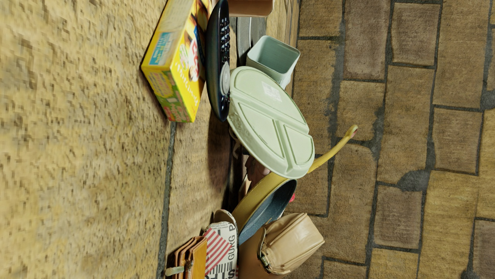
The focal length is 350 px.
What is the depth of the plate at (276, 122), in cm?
62.6
